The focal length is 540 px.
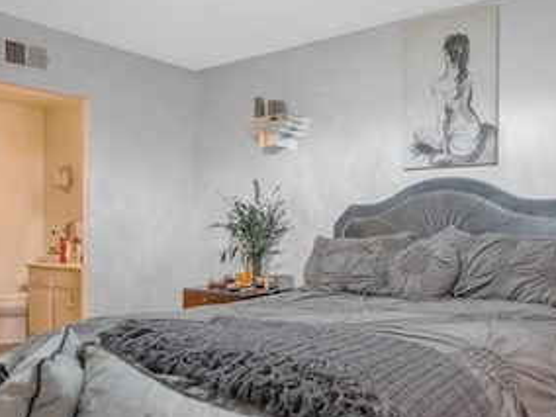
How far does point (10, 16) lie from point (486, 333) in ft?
12.4

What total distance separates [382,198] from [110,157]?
2.20 metres

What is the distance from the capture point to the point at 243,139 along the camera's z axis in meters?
4.75

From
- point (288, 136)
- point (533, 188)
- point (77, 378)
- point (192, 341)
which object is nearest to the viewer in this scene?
point (77, 378)

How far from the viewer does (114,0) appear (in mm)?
3666

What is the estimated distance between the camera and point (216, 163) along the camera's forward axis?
4.97 m

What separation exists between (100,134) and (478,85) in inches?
113

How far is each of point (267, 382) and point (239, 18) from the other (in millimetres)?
3164

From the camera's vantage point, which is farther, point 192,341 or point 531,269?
point 531,269

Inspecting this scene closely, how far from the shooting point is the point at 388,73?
3800 mm

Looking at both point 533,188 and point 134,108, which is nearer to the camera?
point 533,188

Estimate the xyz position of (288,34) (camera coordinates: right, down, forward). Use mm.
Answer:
(110, -1282, 4114)

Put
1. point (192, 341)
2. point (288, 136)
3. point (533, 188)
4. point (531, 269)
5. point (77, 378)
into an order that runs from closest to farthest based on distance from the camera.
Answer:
point (77, 378)
point (192, 341)
point (531, 269)
point (533, 188)
point (288, 136)

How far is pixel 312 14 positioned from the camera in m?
3.71

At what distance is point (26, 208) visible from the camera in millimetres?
5976

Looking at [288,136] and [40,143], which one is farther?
[40,143]

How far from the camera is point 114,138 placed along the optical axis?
4577 millimetres

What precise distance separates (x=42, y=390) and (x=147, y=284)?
12.3ft

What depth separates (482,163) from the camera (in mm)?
3285

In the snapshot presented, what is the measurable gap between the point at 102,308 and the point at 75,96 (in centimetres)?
162

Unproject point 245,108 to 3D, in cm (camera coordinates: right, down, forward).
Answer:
(-24, -84, 477)

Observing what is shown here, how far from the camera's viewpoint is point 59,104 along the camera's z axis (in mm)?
5302

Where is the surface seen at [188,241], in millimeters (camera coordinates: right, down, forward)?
(-766, 312, 5083)
